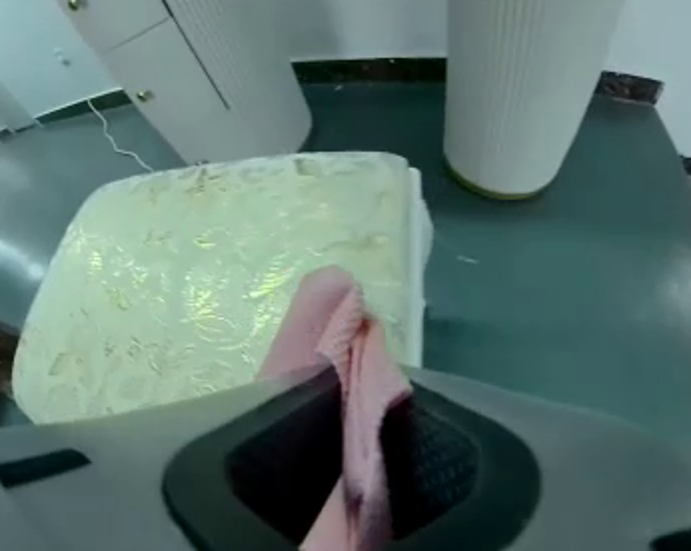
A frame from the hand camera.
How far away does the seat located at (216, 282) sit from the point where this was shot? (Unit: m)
0.185 m
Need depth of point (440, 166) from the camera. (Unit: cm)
68.7 cm
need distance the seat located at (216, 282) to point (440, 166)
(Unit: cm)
65.5 cm
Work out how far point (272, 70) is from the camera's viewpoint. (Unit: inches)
22.8 in
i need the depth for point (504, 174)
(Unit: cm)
53.8 cm
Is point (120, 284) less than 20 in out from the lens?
Yep
